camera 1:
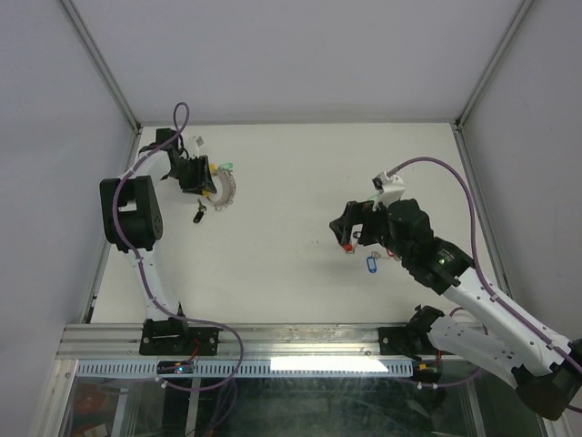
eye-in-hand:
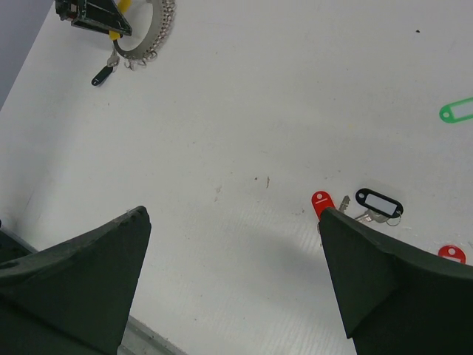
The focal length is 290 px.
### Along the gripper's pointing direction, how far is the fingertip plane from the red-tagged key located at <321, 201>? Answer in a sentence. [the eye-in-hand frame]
The red-tagged key located at <321, 201> is 11.1 cm ahead.

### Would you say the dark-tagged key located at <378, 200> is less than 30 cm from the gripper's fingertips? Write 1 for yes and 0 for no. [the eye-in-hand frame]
1

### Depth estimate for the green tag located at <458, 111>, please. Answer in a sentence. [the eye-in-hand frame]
It's about 30.7 cm away.

